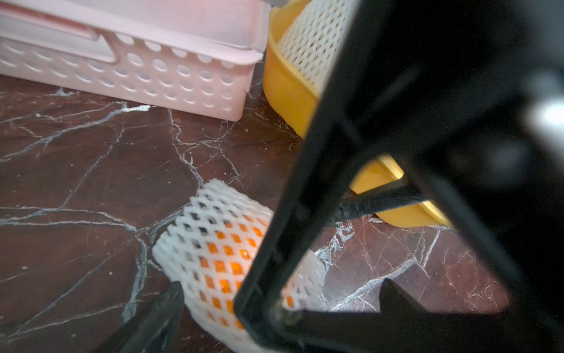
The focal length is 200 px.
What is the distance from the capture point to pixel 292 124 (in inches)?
7.97

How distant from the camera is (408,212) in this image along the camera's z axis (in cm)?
16.6

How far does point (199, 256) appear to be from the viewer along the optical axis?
11.4cm

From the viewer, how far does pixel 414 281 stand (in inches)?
7.55

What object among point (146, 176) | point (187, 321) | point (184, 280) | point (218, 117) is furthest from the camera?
point (218, 117)

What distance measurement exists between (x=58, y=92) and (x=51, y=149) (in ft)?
0.16

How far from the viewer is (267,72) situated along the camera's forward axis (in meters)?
0.18

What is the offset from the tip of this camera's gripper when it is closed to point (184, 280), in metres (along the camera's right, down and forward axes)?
(-0.053, 0.004, 0.014)

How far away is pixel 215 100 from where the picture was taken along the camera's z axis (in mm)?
166

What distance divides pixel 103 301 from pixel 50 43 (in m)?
0.15

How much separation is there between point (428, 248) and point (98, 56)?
0.32m

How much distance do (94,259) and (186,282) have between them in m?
0.07

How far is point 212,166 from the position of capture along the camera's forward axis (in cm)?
17.6

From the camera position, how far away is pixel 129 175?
15.4 centimetres

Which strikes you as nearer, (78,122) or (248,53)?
(248,53)

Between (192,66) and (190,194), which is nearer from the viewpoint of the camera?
(192,66)

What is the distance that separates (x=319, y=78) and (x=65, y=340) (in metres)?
0.25

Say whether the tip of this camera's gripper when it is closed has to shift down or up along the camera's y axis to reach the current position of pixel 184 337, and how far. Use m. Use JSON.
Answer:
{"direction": "down", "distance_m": 0.049}

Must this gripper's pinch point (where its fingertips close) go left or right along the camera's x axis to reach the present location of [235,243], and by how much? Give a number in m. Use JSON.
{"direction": "left", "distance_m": 0.028}

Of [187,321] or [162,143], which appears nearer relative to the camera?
[187,321]

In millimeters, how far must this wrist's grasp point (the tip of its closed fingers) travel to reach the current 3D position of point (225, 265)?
37

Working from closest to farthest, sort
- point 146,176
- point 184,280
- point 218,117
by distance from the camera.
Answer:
point 184,280
point 146,176
point 218,117

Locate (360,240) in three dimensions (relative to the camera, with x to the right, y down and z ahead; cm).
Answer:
(7.7, 5.9, 19.1)

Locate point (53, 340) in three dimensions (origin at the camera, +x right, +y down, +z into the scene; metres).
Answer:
(-0.130, 0.088, 0.112)

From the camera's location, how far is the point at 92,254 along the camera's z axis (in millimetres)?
131

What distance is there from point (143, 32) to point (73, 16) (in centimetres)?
3.0

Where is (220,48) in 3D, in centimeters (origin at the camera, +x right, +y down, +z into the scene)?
(-3.5, -6.9, 11.5)
